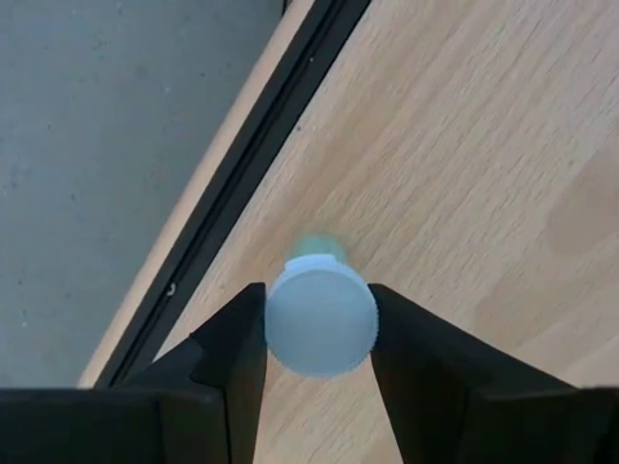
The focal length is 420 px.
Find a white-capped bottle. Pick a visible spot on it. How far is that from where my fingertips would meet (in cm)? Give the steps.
Where the fingertips would meet: at (318, 308), depth ≈ 11.0 cm
White-capped bottle: at (320, 316), depth ≈ 9.3 cm
Ahead = object depth − fingertip depth = 9.3 − 11.0 = -1.7 cm
Right of the fingertips ≈ -0.1 cm
Down from the fingertips ≈ -0.1 cm
Straight-line distance = √(ahead² + right² + down²) = √((-1.7)² + (-0.1)² + (-0.1)²) = 1.7 cm
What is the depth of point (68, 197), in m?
0.78
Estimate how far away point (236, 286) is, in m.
0.16
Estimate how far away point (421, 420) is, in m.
0.08
